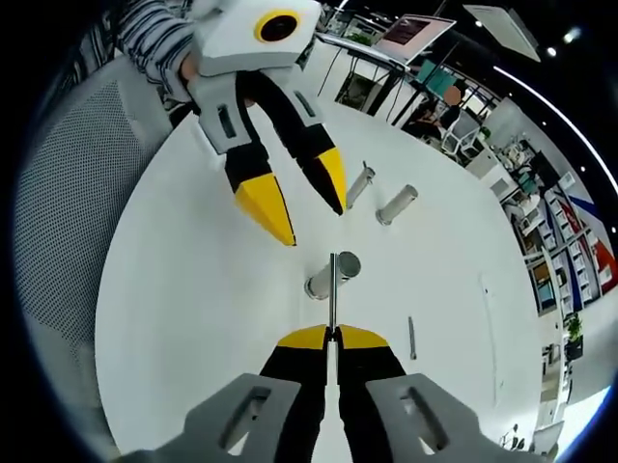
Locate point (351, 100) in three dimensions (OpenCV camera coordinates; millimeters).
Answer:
(359, -1664, 2095)

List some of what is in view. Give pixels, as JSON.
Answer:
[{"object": "held cotter pin", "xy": [333, 290]}]

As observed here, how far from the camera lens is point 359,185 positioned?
0.223 metres

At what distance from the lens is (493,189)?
2559 mm

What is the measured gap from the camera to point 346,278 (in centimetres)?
13.9

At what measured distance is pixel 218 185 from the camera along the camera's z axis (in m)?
0.205

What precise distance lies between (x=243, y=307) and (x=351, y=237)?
14.1 centimetres

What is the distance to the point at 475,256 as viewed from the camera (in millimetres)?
342

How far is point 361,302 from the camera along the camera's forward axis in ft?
0.657

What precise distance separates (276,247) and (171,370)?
157 millimetres

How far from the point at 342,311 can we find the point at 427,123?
2.418 meters

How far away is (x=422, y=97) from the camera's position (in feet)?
4.815

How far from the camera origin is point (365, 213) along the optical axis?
26.7 cm

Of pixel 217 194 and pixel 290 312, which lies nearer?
pixel 290 312

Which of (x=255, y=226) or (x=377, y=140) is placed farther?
(x=377, y=140)

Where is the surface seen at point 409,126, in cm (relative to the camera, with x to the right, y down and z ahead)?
(100.1, -124.3, 192.7)

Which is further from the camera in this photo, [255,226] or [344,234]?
[344,234]

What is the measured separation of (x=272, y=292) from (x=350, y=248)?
0.329 feet
